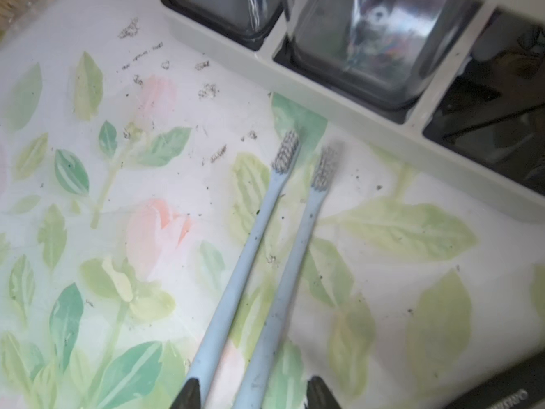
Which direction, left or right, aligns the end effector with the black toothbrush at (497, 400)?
Right
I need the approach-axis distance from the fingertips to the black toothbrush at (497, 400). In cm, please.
1.1 cm
